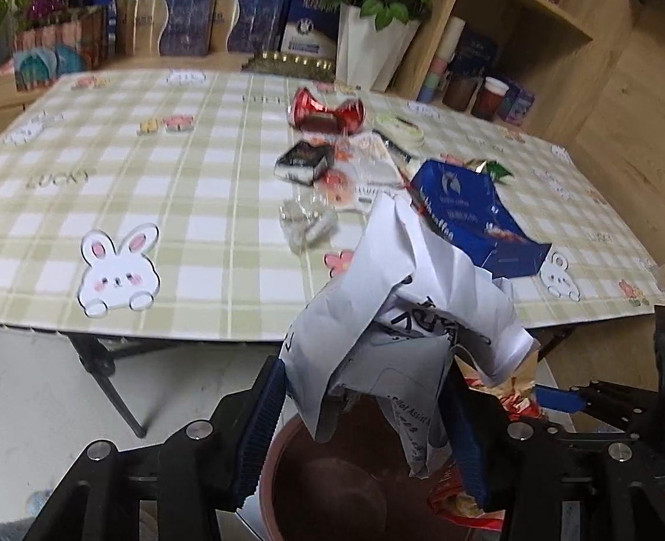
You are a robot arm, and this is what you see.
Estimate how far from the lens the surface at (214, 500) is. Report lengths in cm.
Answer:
6.1cm from the camera.
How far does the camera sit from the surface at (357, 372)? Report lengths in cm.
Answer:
Roughly 9.8cm from the viewpoint.
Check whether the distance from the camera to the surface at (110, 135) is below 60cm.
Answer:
Yes
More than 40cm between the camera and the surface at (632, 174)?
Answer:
Yes
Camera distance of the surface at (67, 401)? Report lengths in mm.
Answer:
It's 567mm away.
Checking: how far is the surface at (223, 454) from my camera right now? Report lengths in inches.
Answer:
Around 2.8in.
